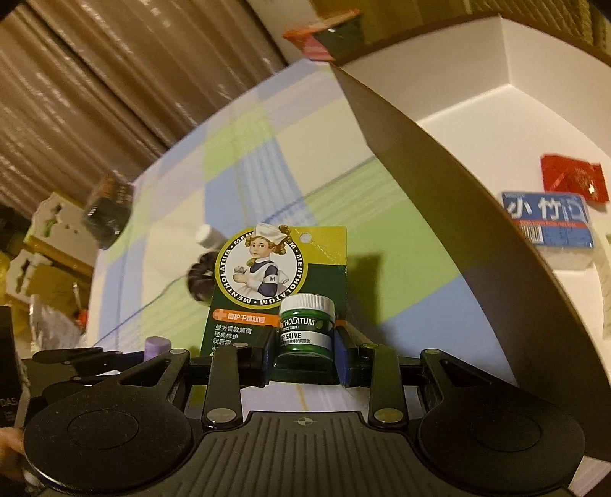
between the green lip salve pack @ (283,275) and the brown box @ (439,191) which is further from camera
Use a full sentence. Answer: In terms of distance to the camera, between the green lip salve pack @ (283,275) and the brown box @ (439,191) the larger belongs to the green lip salve pack.
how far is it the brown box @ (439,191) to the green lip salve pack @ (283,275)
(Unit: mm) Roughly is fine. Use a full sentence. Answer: Measured in 3D, the distance from the brown box @ (439,191) to the green lip salve pack @ (283,275) is 110 millimetres.
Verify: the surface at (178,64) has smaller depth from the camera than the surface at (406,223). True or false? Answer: False
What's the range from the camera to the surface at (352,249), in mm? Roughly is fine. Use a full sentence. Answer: The z-distance from the camera to the surface at (352,249) is 260 millimetres.
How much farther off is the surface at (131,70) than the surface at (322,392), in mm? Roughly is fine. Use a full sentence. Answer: The extra depth of the surface at (131,70) over the surface at (322,392) is 803 millimetres.
